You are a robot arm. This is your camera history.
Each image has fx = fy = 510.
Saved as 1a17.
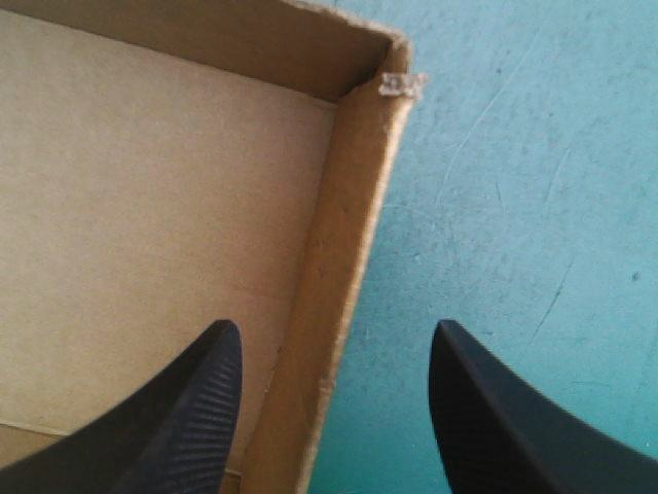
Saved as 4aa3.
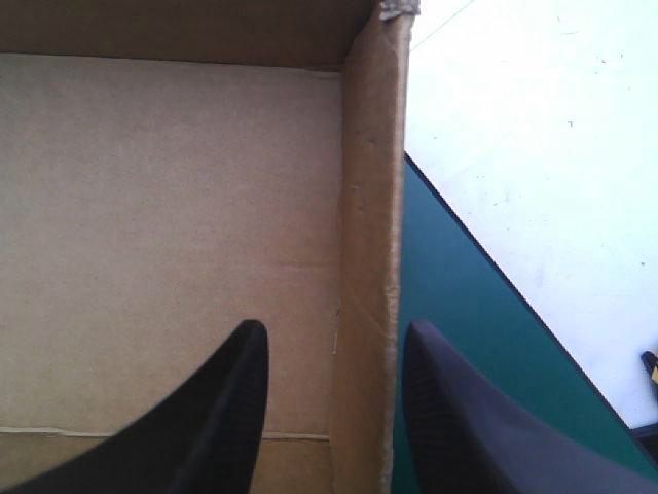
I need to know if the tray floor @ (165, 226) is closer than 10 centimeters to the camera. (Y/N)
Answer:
N
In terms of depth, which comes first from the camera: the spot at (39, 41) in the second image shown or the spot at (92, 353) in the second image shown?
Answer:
the spot at (39, 41) in the second image shown
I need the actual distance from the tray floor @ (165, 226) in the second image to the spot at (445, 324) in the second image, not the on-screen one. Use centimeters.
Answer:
14.0 centimeters
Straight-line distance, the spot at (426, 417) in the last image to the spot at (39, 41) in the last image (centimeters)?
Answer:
20.8 centimeters
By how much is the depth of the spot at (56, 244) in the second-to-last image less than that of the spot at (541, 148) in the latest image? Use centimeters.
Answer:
10.9 centimeters
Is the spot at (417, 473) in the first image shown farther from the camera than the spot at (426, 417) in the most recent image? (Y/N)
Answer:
Y
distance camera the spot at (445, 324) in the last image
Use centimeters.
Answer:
24.5 centimeters
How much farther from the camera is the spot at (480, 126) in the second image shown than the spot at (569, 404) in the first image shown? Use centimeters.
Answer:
8.8 centimeters
